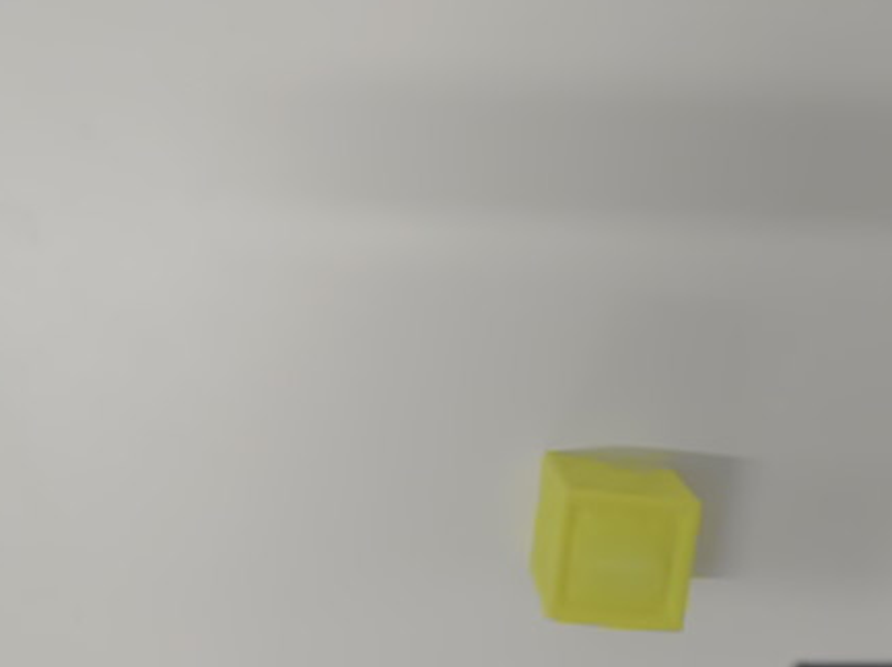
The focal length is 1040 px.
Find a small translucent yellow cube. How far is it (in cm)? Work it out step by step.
Location: (616, 542)
Edge pixels: (603, 626), (625, 460)
Size in pixels = sqrt((625 - 603)^2 + (626 - 460)^2) = 167 px
True size ≈ 7.1 cm
Depth = focal length * true size / size in pixels = 1040 * 7.1 / 167 = 44.2 cm
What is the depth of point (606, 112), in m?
0.418
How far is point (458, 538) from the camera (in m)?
0.462
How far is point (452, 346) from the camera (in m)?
0.441
